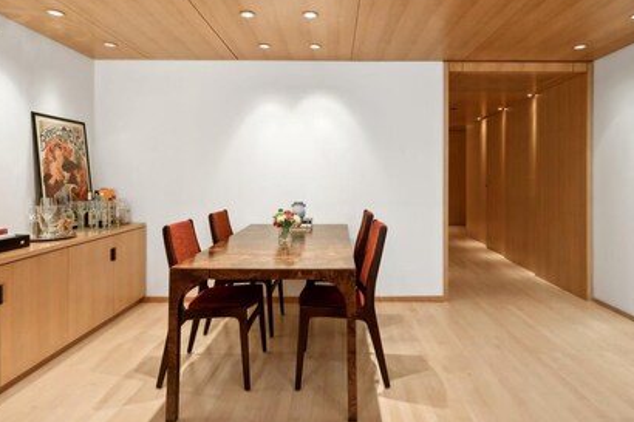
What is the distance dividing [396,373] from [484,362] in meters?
0.66

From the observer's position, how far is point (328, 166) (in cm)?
451

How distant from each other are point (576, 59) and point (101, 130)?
4957 millimetres

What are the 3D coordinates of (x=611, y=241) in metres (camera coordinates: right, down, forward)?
(2.87, 0.29, 4.07)

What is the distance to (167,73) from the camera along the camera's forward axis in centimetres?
446

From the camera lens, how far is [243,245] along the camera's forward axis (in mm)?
3105

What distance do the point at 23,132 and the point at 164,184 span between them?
1.33m

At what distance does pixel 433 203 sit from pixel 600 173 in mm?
1681

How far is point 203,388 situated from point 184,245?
35.0 inches

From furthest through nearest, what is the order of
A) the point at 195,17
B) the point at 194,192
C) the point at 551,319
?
the point at 194,192, the point at 551,319, the point at 195,17

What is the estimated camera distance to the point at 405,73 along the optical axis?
14.5 feet

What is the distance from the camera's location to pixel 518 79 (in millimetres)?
4721

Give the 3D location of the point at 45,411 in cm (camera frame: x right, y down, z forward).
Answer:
(-148, 109, 252)

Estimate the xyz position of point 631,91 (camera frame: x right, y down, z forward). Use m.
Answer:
(2.84, -1.08, 3.68)

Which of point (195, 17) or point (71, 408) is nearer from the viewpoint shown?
point (71, 408)

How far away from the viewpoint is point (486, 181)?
7.67 meters

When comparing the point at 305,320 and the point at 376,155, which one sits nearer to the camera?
the point at 305,320

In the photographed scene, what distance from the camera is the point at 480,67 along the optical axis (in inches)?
170

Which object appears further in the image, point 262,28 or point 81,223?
point 81,223

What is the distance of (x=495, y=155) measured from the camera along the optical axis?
706 cm

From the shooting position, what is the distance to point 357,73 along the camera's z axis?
4.42 m

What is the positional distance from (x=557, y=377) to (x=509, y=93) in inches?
155

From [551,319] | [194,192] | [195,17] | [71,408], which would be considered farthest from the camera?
[194,192]
